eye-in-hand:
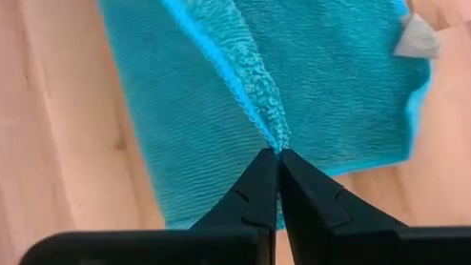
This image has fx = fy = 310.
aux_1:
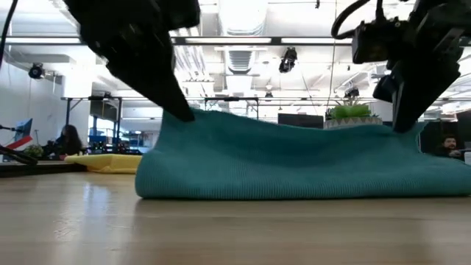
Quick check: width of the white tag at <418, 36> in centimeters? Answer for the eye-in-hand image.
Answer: Roughly 2.0 centimeters.
